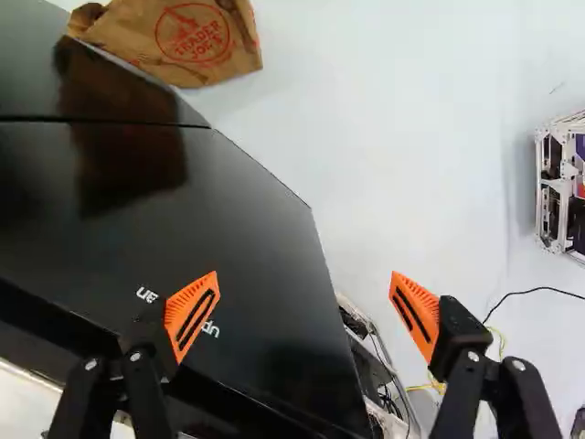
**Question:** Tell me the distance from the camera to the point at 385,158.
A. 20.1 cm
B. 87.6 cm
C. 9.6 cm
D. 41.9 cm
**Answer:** B.

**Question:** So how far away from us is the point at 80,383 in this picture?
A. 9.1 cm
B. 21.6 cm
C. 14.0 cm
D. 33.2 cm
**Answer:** A.

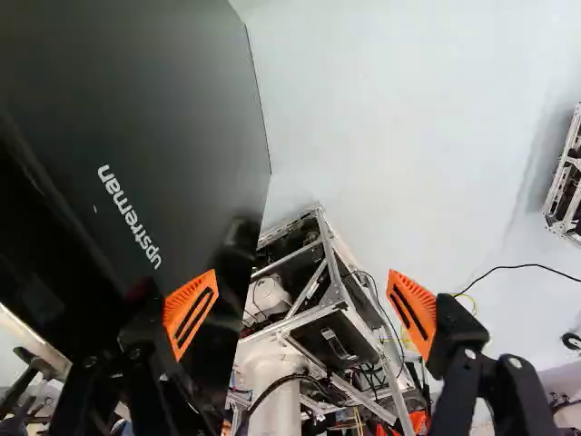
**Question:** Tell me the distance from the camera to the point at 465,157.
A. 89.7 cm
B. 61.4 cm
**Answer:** A.

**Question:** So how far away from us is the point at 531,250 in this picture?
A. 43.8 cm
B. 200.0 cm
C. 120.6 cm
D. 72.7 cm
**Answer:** C.

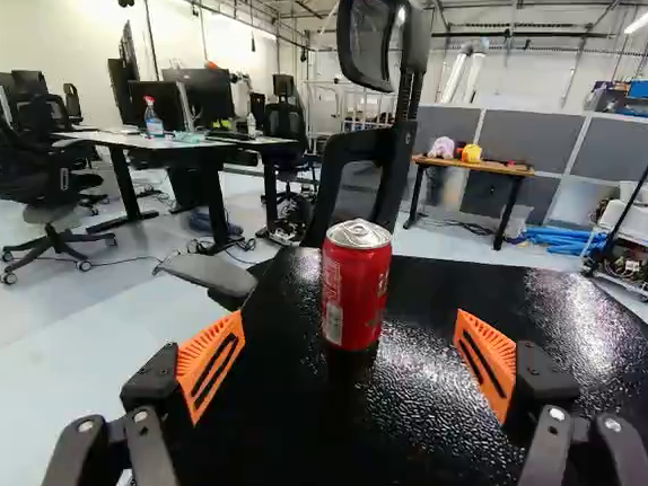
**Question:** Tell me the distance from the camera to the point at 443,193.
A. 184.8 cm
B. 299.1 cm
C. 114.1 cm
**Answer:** B.

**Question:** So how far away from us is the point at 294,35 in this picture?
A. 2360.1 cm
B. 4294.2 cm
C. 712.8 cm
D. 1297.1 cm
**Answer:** C.

